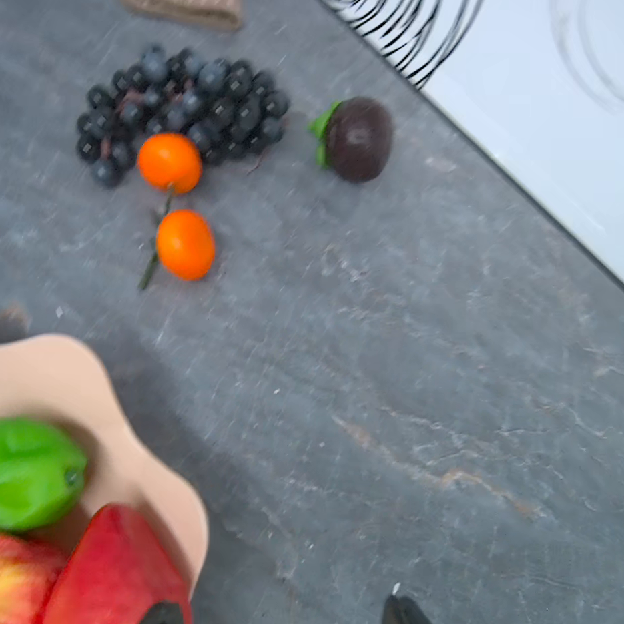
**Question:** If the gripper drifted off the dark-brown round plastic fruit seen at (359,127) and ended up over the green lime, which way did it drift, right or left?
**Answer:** Left

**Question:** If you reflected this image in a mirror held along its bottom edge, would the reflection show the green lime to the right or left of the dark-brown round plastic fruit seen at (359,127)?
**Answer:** Left

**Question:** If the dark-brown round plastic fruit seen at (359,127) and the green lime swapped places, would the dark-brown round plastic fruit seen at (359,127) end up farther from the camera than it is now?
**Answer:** No

